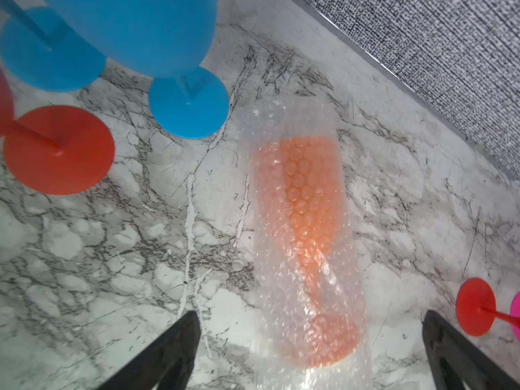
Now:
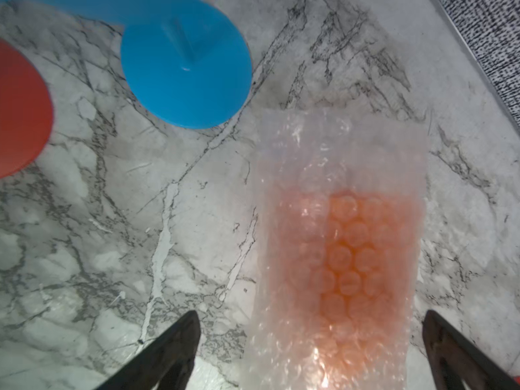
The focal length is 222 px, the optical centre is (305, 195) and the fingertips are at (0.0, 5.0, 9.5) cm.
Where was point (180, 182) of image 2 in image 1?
[195, 173]
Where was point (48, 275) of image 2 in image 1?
[121, 244]
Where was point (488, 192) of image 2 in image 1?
[407, 144]
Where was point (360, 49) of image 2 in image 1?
[294, 71]
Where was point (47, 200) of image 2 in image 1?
[116, 197]
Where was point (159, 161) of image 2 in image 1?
[180, 162]
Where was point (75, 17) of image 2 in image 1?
[120, 89]
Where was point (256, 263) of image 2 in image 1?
[253, 218]
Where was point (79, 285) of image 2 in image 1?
[141, 248]
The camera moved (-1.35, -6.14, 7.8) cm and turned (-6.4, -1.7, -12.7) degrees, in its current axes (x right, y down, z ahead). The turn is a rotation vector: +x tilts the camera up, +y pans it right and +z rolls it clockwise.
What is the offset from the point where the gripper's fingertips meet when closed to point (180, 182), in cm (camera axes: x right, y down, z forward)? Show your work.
In image 1: (195, 173)
Lens distortion: small
With the camera's turn undone = (195, 173) rotated by (6.4, 1.7, 12.7) degrees = (211, 125)
Parallax in y = 125 − 182 = -57 px
Pixels from centre = 125 − 195 = -70 px
Depth = (focal length × move down − pixels from centre × move ahead) / parallax = (222 × (-6.14) − (-70) × 7.8) / (-57) = (-1363.08 − (-546)) / (-57) = -817.08 / (-57) = 14.3 cm
Right of the camera = (x − centre x) × depth / focal length = (180 − 305) × 14.3 / 222 = -8.1 cm
Down from the camera = (y − centre y) × depth / focal length = (182 − 195) × 14.3 / 222 = -0.8 cm
From the fingertips = (right, down, depth) − fingertips = (-8.1, -0.8, 14.3) − (0.0, 5.0, 9.5) = (-8.1, -5.8, 4.8) cm
Between the fingers? no
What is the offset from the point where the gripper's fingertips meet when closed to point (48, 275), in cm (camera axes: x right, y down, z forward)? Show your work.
In image 1: (121, 244)
Lens distortion: small
With the camera's turn undone = (121, 244) rotated by (6.4, 1.7, 12.7) degrees = (130, 179)
Parallax in y = 179 − 275 = -96 px
Pixels from centre = 179 − 195 = -16 px
Depth = (focal length × move down − pixels from centre × move ahead) / parallax = (222 × (-6.14) − (-16) × 7.8) / (-96) = (-1363.08 − (-124.8)) / (-96) = -1238.28 / (-96) = 12.9 cm
Right of the camera ≈ -15.0 cm
Down from the camera ≈ 4.3 cm
From the fingertips = (right, down, depth) − fingertips = (-15.0, 4.3, 12.9) − (0.0, 5.0, 9.5) = (-15.0, -0.7, 3.4) cm
Between the fingers? no
